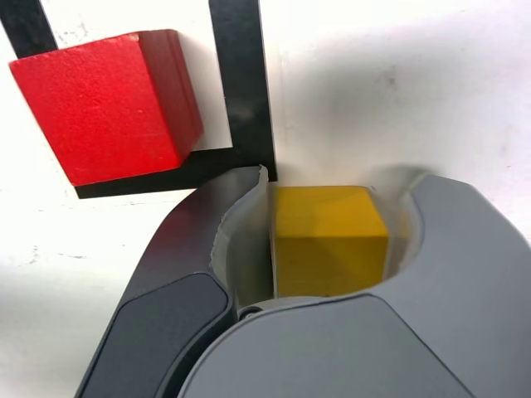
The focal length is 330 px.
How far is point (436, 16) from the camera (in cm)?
11.5
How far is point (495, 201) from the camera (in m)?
0.15
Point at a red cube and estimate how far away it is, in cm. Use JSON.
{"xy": [111, 101], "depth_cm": 9.4}
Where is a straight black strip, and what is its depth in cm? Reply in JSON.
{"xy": [22, 16], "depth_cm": 12.0}
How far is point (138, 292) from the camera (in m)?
0.07
